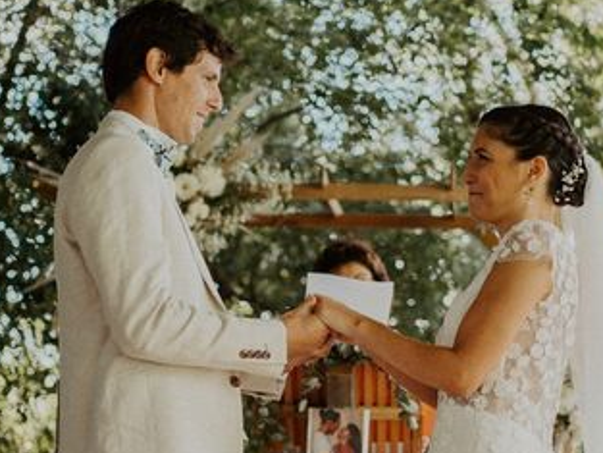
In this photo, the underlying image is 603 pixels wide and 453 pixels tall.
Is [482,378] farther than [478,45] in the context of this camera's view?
No

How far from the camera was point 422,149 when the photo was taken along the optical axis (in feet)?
26.4

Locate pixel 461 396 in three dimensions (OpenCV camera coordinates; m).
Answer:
(0.32, 0.34, 2.93)

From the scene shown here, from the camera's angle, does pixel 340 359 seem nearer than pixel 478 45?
Yes

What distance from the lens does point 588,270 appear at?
3.26 m

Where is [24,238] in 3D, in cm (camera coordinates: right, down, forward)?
(-132, 6, 709)

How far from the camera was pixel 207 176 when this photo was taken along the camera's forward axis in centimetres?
497

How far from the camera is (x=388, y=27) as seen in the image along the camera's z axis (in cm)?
797

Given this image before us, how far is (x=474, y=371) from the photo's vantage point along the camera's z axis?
2864mm

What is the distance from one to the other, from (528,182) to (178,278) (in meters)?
0.84

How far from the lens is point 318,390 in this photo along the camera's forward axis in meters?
3.90

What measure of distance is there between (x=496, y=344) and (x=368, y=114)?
5121 mm

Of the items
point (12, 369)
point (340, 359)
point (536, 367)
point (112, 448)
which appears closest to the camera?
point (112, 448)

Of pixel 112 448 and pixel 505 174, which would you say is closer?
pixel 112 448

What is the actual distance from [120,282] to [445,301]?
18.2 ft

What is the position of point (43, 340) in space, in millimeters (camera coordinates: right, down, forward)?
(-1271, 561, 7321)

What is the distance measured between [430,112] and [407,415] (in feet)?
12.3

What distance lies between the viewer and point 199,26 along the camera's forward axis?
9.20ft

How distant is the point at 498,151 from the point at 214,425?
89 cm

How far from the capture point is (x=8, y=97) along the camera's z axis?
7288 millimetres

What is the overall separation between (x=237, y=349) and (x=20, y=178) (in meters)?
4.66

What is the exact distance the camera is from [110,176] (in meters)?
2.60

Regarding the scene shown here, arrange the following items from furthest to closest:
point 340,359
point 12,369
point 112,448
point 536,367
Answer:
point 12,369 → point 340,359 → point 536,367 → point 112,448
